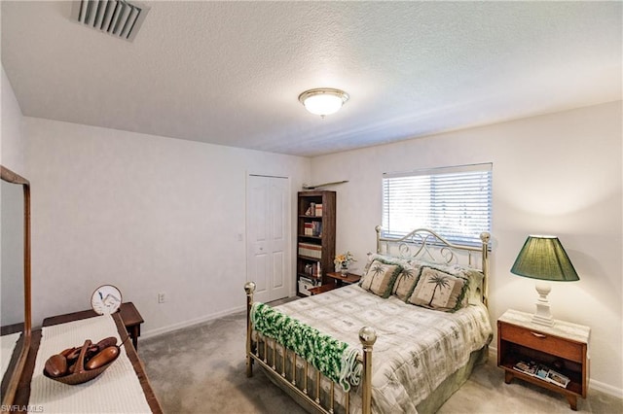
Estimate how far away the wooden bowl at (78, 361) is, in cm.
126.4
